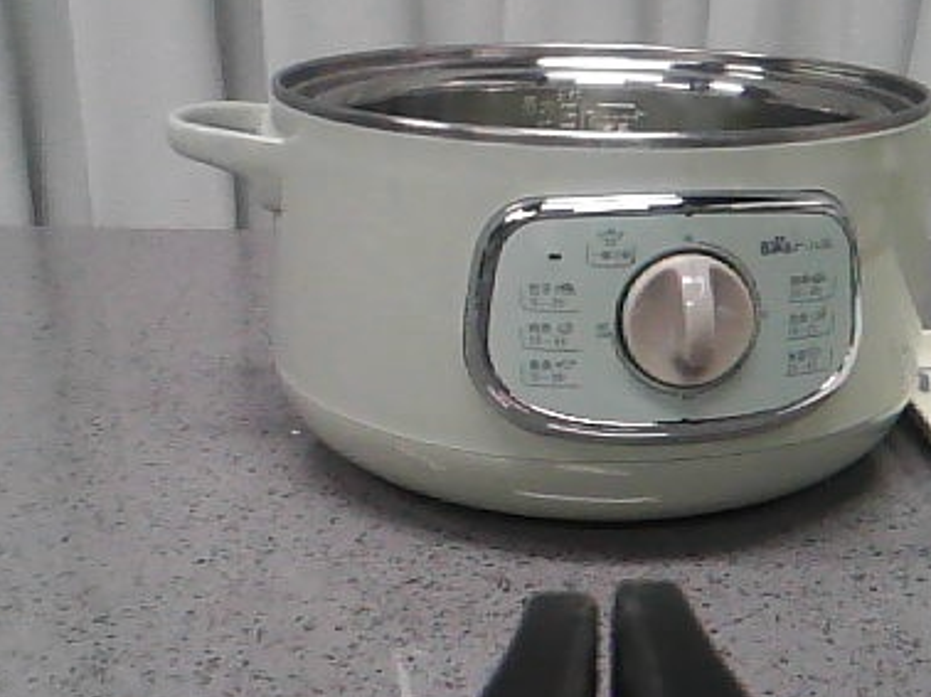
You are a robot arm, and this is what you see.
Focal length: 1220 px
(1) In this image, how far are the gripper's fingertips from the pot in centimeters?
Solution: 23.4 cm.
